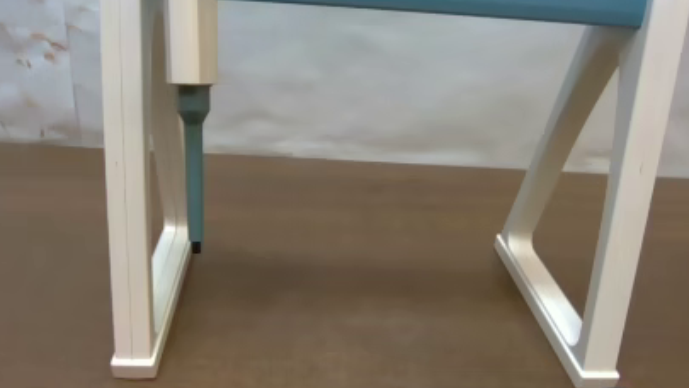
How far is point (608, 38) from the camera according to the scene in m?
0.33

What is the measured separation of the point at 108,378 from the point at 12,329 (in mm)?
83

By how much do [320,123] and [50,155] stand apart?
0.954 ft

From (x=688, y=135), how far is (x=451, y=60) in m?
0.30

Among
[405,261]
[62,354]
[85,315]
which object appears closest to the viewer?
[62,354]

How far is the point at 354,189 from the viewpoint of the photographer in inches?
22.46

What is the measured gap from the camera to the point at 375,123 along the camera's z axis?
625mm

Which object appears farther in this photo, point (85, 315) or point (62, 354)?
point (85, 315)

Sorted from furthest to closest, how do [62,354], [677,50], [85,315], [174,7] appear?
1. [85,315]
2. [62,354]
3. [677,50]
4. [174,7]

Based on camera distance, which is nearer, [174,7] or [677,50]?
[174,7]

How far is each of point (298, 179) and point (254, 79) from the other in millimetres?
118

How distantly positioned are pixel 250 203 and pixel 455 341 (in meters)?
0.24

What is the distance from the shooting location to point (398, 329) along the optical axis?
1.254ft

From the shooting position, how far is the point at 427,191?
581mm

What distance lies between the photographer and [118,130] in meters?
0.29

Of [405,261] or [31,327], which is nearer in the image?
[31,327]

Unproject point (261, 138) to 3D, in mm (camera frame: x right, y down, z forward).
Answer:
(-93, -61, 622)

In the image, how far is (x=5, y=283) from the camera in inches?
15.17

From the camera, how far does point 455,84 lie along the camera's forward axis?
2.016 feet

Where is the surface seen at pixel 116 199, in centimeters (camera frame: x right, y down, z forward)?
(-12.3, 0.3, 29.6)

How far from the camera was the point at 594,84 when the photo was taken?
361 mm

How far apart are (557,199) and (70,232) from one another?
472mm

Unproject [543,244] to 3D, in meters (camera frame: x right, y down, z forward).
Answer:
(0.179, 0.046, 0.508)
